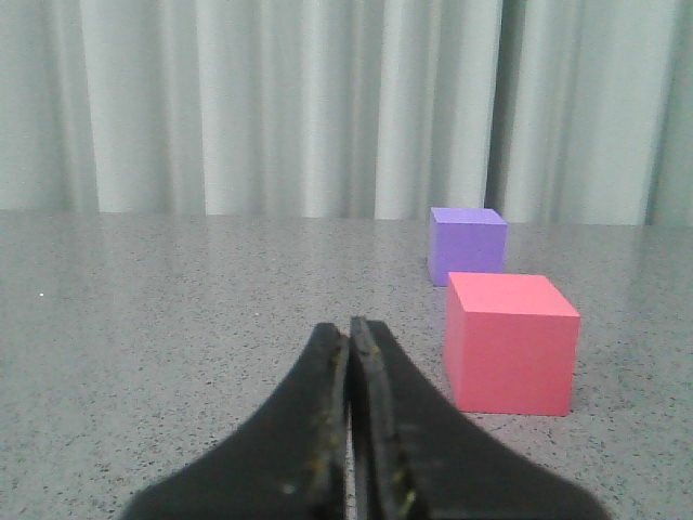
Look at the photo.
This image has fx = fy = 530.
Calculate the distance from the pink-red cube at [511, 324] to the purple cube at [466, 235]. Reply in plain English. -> Taking depth into account, the pink-red cube at [511, 324] and the purple cube at [466, 235] are 195 mm apart.
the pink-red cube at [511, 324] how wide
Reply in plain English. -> The span of the pink-red cube at [511, 324] from edge to edge is 76 mm.
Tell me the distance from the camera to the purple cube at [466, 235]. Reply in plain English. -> From the viewpoint of this photo, the purple cube at [466, 235] is 468 mm away.
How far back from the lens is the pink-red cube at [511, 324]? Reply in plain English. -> In camera coordinates, the pink-red cube at [511, 324] has a depth of 280 mm.
